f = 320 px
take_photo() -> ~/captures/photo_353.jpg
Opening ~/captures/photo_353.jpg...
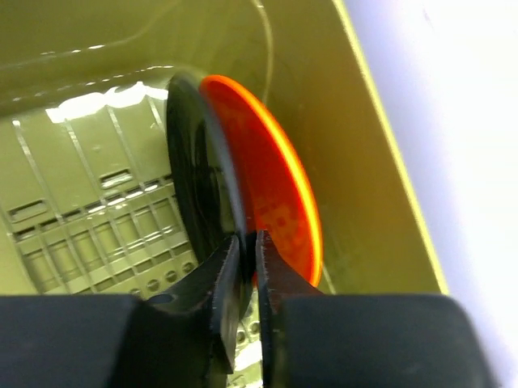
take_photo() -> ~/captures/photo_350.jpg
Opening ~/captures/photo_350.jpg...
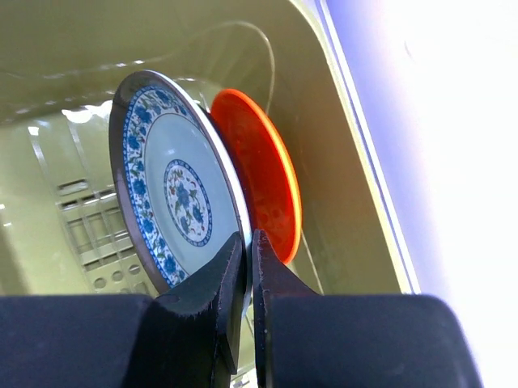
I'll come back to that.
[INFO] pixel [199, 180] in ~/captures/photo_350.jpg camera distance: 174mm
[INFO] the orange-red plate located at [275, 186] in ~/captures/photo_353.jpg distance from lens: 162mm
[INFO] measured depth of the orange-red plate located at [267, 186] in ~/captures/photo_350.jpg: 228mm
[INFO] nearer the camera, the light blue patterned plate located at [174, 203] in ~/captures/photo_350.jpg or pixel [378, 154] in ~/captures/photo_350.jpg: the light blue patterned plate located at [174, 203] in ~/captures/photo_350.jpg
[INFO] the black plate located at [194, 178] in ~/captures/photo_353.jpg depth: 190mm
